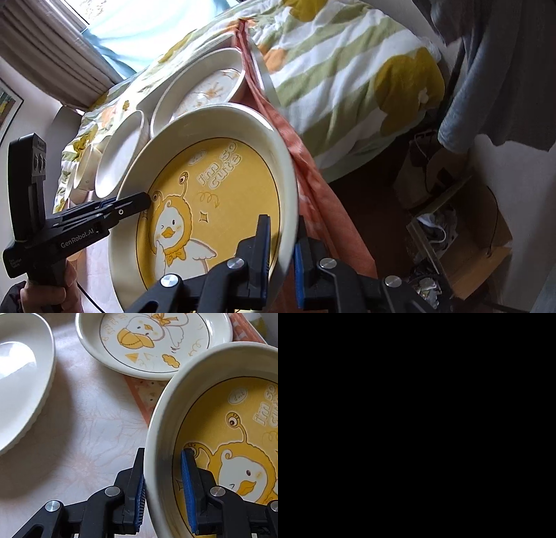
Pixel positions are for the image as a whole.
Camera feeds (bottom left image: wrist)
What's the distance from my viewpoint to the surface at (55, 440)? Estimated at 17.3 centimeters.
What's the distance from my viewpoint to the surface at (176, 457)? Estimated at 12.6 centimeters.
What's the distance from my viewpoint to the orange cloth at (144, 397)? Estimated at 19.0 centimeters.
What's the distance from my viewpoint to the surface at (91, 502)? Estimated at 7.6 centimeters.
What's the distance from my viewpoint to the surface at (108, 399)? Estimated at 18.8 centimeters.
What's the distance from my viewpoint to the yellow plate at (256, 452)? Estimated at 13.1 centimeters.
